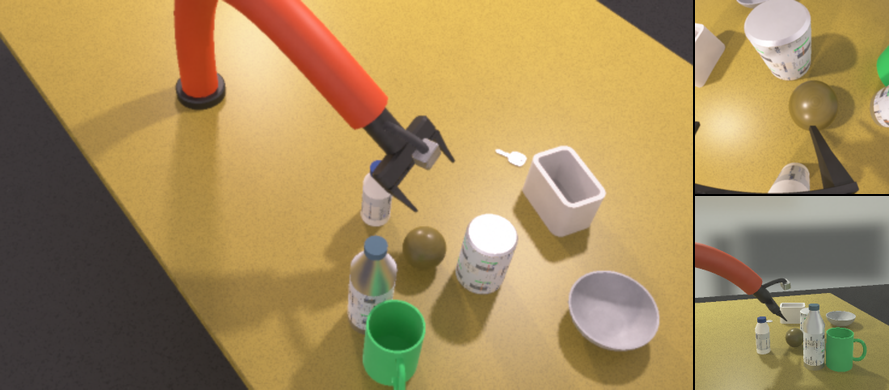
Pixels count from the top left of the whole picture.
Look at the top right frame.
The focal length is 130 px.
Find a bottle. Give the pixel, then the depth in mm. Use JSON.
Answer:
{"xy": [792, 179], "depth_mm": 126}

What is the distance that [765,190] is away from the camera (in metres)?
0.187

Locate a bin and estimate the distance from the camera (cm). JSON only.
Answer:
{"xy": [695, 55], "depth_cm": 18.9}

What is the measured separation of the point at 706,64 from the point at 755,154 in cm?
19.9

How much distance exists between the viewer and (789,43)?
11.9cm

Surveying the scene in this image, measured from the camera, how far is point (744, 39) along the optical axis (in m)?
0.251

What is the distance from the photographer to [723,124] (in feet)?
0.717

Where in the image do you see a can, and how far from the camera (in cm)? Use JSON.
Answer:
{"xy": [781, 36], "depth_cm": 11.6}

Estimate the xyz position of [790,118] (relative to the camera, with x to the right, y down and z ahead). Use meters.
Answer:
(-0.003, 0.034, 0.210)

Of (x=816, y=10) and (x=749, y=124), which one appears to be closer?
(x=749, y=124)

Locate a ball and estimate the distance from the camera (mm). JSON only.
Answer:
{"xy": [813, 105], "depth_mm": 144}

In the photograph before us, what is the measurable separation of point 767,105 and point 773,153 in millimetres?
81

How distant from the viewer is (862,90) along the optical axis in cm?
20.6

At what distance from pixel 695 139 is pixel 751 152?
0.445 ft

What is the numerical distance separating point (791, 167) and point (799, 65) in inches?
5.47

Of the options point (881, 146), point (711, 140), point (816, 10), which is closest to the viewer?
point (881, 146)

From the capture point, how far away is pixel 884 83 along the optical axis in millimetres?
200

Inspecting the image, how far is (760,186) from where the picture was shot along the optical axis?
18.9 centimetres

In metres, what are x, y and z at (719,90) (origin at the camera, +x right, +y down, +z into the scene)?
(-0.141, -0.012, 0.234)

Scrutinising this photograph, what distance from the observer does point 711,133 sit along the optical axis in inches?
8.55
